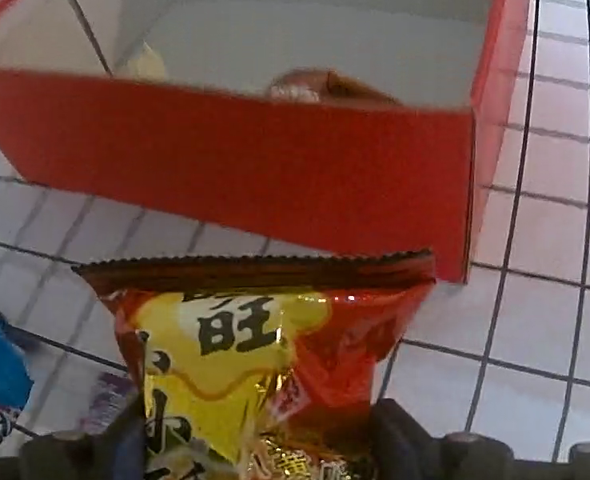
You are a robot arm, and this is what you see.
**How far would I have to move to get from the surface at (85,34) to the red box @ (249,159) in a straight line?
Options: 16.7 in | 32.9 in | 64.9 in | 8.5 in**
8.5 in

**What's the depth of the surface at (515,346) in this frame?
Options: 9.6 in | 5.3 in**
9.6 in

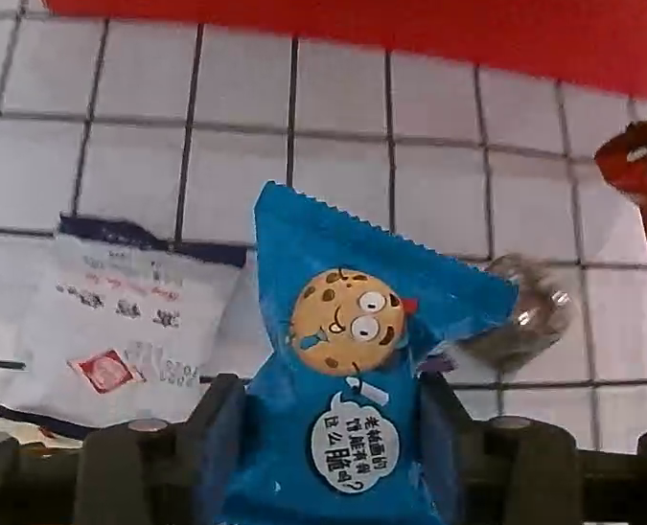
**How far would I have to move to get from the blue cookie packet @ (351,382) to the surface at (319,446) in a straight line?
Options: 1.0 in | 0.6 in**
0.6 in

**What's the depth of the surface at (137,470) in this frame?
Options: 5.2 in | 3.5 in**
3.5 in

